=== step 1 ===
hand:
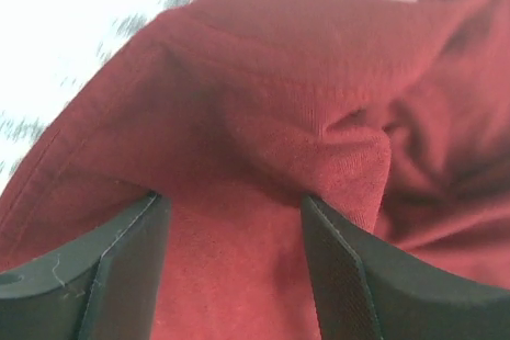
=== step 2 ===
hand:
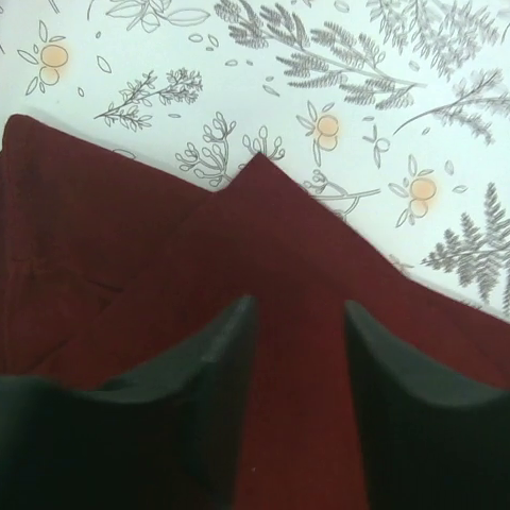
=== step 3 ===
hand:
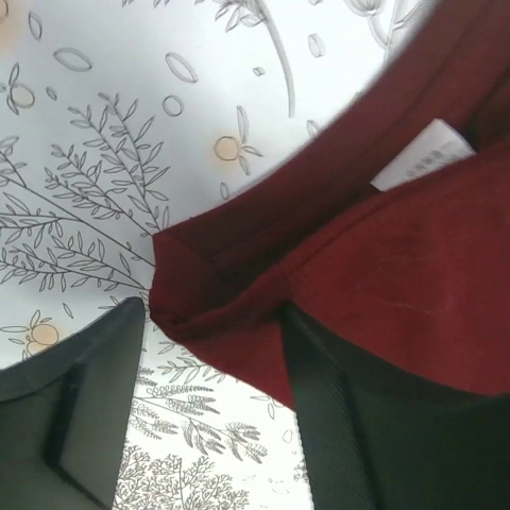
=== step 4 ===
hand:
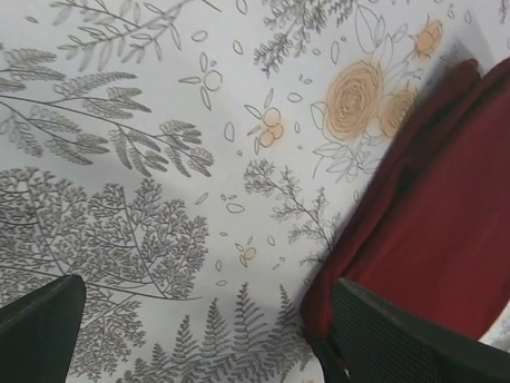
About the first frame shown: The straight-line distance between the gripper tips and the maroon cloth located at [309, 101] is 44 mm.
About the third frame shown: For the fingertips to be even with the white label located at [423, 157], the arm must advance 39 mm.
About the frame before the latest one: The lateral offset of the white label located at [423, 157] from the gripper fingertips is 75 mm to the right.
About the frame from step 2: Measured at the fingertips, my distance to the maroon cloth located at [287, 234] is 62 mm.
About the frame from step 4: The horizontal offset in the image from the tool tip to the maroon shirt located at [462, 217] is 170 mm to the right.
